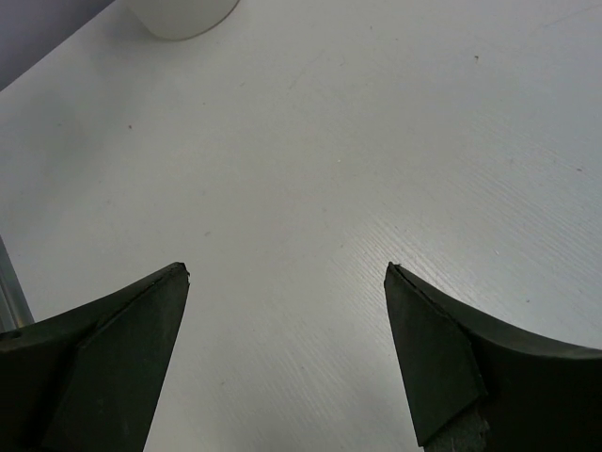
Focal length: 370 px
Prompt: checking depth order, the surface at x=98, y=219 or the surface at x=313, y=381 nearer the camera? Reply in plain English.
Response: The surface at x=313, y=381 is nearer the lens.

Prompt: which one closer to camera, the surface at x=451, y=298 or the surface at x=55, y=424? Reply in plain English.
Response: The surface at x=55, y=424 is closer.

Prompt: Distance from camera to the surface at x=219, y=387: does it exceed 50 cm? (yes/no)
Response: No.

